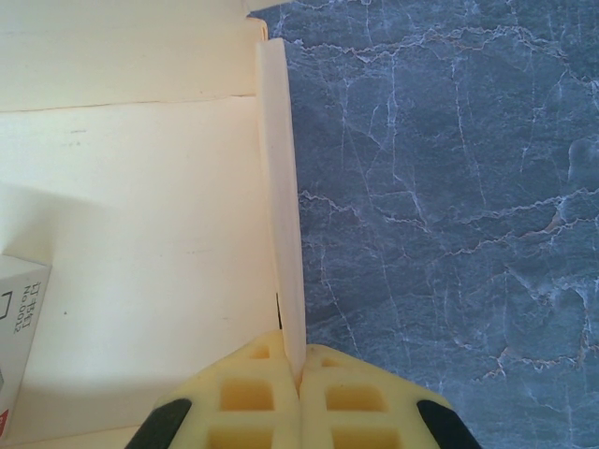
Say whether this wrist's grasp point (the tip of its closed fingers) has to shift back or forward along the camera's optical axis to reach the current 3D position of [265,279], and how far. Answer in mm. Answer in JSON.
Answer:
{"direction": "forward", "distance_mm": 21}

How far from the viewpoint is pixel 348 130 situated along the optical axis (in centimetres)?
12.1

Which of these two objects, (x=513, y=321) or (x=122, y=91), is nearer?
(x=122, y=91)

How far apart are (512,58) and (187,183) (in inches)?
4.69

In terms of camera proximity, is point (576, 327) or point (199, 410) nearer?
point (199, 410)

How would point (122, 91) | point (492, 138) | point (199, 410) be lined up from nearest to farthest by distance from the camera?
1. point (199, 410)
2. point (122, 91)
3. point (492, 138)

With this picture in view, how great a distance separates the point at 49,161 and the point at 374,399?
0.110 metres

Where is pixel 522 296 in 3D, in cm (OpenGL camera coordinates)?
(7.7, -2.6, -12.8)

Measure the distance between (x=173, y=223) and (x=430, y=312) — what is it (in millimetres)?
90

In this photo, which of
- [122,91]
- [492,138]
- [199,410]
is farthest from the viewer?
[492,138]

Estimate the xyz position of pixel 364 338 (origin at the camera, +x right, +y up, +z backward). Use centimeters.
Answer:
(2.0, -3.9, -12.2)

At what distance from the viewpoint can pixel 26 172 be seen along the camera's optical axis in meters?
0.107

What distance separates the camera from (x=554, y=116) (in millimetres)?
129

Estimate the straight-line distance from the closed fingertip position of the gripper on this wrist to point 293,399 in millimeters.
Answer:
29

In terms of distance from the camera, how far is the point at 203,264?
112 mm

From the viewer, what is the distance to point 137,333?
0.111 meters

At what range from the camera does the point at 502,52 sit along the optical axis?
0.416 ft

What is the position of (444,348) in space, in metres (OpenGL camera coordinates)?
(0.048, -0.044, -0.125)

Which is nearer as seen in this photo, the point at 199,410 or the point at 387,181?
the point at 199,410

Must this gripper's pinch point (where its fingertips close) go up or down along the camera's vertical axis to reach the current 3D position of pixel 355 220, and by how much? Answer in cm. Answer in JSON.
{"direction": "up", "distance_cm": 3.6}

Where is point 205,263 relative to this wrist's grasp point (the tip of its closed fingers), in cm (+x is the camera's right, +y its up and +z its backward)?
(-3.0, 2.2, -1.9)

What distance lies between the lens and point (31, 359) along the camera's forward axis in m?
0.108

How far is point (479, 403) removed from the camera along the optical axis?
0.415 ft

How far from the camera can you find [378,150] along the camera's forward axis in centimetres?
12.2

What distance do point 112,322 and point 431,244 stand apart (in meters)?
0.105

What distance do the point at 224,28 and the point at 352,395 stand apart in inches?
3.89

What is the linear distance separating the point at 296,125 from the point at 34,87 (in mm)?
76
